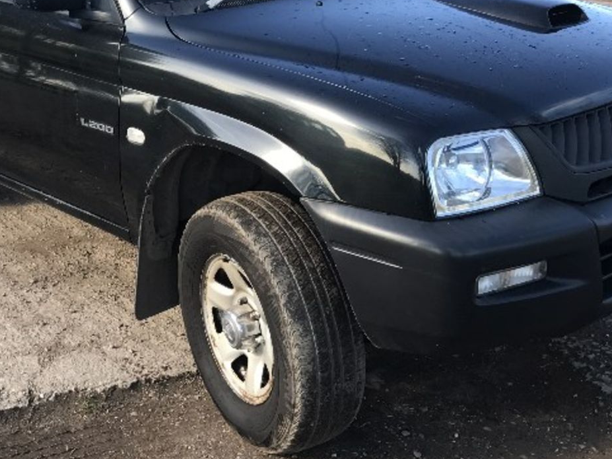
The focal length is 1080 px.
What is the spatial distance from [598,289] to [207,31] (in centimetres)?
146

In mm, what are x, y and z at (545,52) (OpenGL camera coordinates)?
(742, 554, -3421)

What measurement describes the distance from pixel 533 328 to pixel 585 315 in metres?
0.18

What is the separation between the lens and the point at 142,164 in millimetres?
3642

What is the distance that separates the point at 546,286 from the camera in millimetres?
3054

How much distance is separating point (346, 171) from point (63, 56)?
141cm

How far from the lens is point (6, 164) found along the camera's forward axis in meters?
4.39

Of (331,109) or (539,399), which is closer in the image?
(331,109)

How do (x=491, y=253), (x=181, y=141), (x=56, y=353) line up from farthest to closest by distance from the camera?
(x=56, y=353), (x=181, y=141), (x=491, y=253)

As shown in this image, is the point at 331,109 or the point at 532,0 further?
the point at 532,0

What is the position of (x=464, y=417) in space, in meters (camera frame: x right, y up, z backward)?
(0.52, -0.62, -3.71)

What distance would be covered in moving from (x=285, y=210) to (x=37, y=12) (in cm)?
139

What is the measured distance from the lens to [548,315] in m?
3.07

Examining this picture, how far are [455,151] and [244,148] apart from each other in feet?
2.12

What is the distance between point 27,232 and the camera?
17.6 feet

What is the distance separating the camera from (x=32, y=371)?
397 centimetres

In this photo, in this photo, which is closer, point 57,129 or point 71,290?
point 57,129

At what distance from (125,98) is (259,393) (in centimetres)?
110

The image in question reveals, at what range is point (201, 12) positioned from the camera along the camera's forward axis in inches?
145

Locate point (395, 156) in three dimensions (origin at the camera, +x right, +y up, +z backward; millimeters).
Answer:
(237, 196, -2928)

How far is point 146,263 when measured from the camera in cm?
374

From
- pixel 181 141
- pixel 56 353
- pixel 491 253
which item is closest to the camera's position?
pixel 491 253

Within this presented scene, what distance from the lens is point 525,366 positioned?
4045mm
